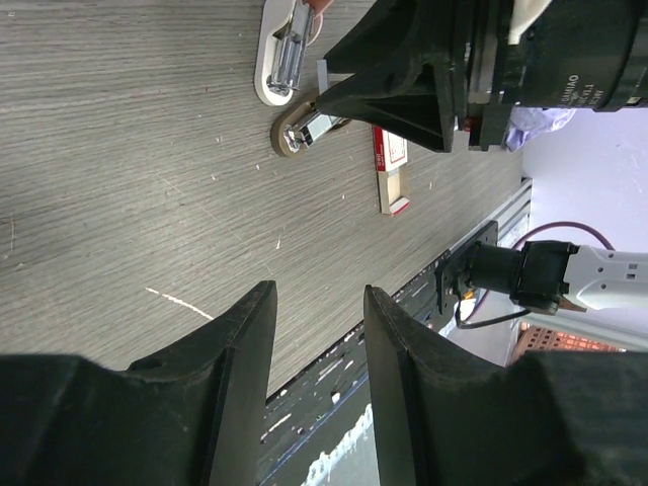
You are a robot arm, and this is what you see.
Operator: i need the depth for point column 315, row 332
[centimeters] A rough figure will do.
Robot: 34 cm
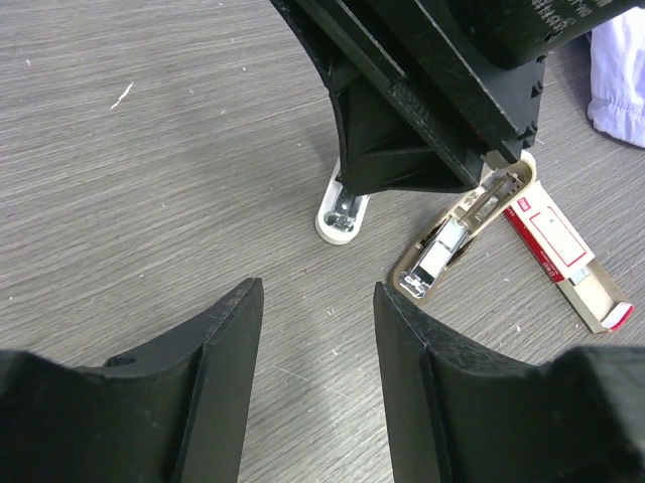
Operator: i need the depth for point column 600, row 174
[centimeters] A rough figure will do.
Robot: 34 cm
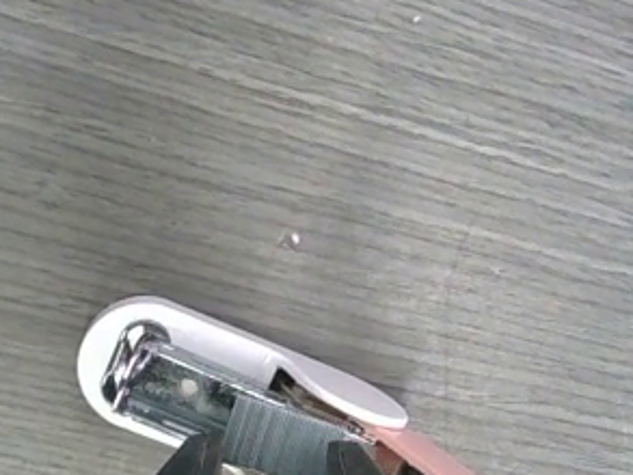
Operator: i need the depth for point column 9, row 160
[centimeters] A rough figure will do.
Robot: 17 cm
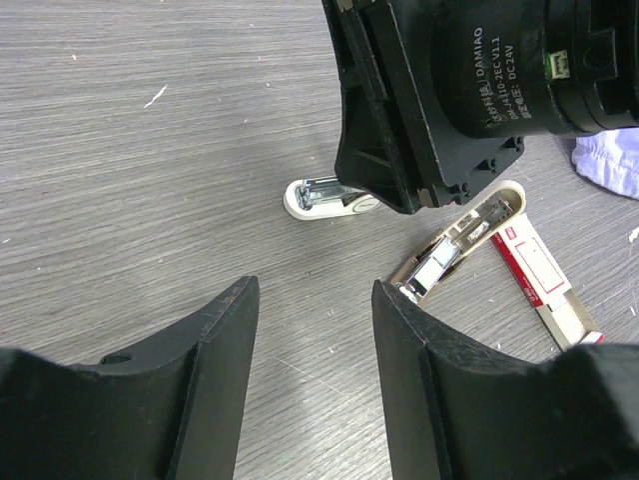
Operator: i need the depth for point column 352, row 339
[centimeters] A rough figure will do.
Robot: 24 cm
